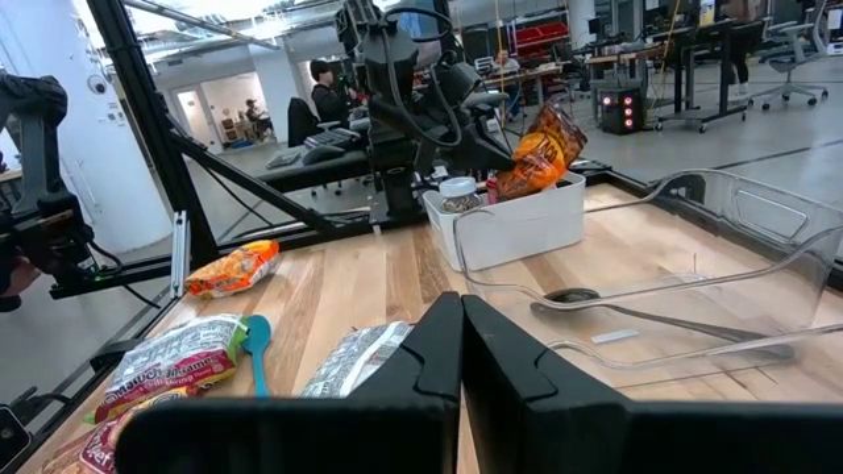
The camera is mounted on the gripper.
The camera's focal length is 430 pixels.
Input: Can the hand, opened 1.1 inches, get around the jar? True or false?
Output: False
Input: Need to know the nearer one: the jar or the packet near column 229, row 275.
Output: The jar
Input: So how far is the packet near column 229, row 275 from the jar near column 457, row 188 in inches?
Output: 14 inches
